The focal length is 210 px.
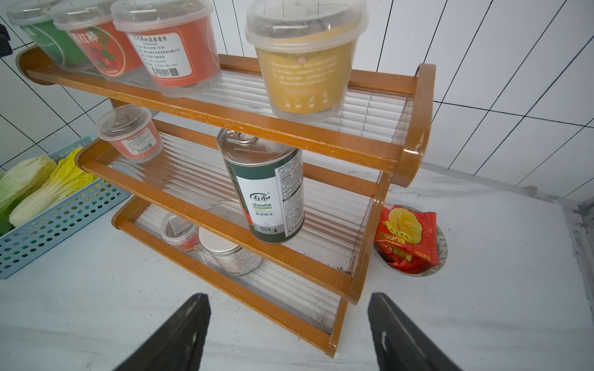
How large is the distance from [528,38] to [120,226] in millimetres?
783

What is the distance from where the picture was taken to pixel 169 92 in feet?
0.628

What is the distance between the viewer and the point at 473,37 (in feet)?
1.133

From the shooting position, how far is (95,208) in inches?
18.33

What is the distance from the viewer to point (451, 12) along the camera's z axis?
0.340 metres

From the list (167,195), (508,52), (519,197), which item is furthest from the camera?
(519,197)

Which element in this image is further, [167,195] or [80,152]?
[80,152]

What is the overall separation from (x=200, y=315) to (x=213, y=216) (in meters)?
0.208

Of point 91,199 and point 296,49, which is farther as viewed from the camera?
point 91,199

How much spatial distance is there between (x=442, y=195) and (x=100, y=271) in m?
0.728

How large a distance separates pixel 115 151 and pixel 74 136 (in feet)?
1.240

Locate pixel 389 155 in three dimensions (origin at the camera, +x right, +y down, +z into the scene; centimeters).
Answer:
(5.7, -1.7, 13.2)

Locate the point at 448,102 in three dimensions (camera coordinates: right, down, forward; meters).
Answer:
(0.295, -0.150, 0.418)

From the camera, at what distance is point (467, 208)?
1.451 ft

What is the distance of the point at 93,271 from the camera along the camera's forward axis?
40.0 centimetres

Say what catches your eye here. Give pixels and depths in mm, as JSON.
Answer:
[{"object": "snack bowl", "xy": [441, 254], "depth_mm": 339}]

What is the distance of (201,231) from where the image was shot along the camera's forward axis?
308 millimetres

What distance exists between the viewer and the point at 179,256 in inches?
15.47
